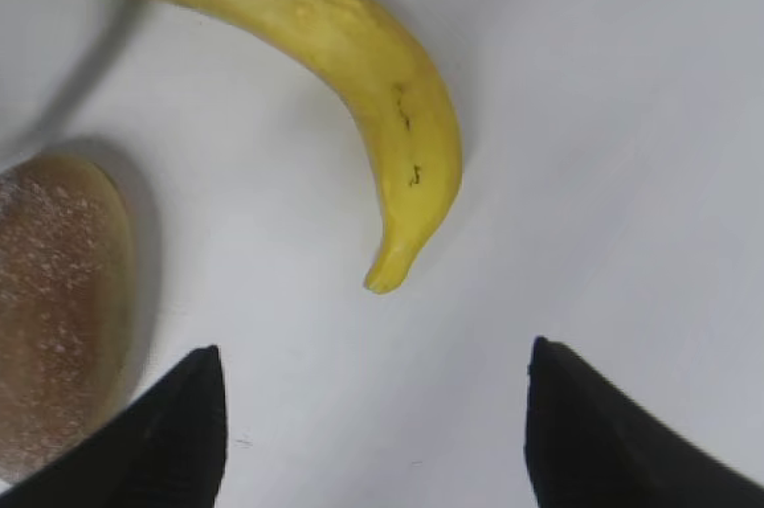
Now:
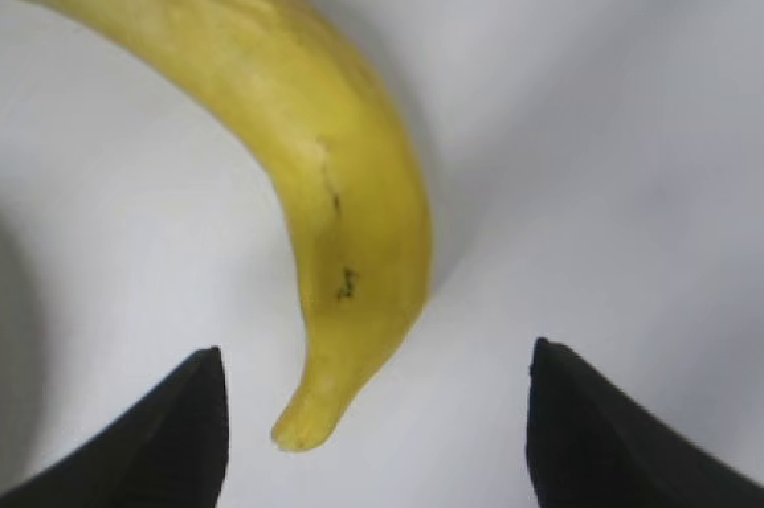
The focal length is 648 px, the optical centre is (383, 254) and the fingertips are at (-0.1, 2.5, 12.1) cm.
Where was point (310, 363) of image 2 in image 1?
[388, 231]
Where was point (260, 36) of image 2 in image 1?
[355, 22]
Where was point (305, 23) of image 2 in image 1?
[380, 13]
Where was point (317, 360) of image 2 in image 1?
[394, 228]
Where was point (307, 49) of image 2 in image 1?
[384, 29]
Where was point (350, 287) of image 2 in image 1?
[418, 177]
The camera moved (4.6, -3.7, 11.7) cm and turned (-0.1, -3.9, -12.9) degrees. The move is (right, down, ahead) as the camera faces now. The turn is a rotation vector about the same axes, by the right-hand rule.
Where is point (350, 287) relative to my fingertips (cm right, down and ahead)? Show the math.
Same point in image 1: (418, 177)
Lens distortion: small
Without the rotation = (418, 177) rotated by (0.1, 3.9, 12.9) degrees = (479, 190)
Shift in x = 479 − 350 = 129 px
Pixels from centre = 479 − 383 = 96 px
Depth = (focal length × move right − pixels from centre × move ahead) / shift = (648 × 4.6 − 96 × 11.7) / 129 = (2980.8 − 1123.2) / 129 = 1857.6 / 129 = 14.4 cm
Right of the camera = (x − centre x) × depth / focal length = (350 − 383) × 14.4 / 648 = -0.7 cm
Down from the camera = (y − centre y) × depth / focal length = (287 − 254) × 14.4 / 648 = 0.7 cm
From the fingertips = (right, down, depth) − fingertips = (-0.7, 0.7, 14.4) − (-0.1, 2.5, 12.1) = (-0.6, -1.8, 2.3) cm
Between the fingers? no
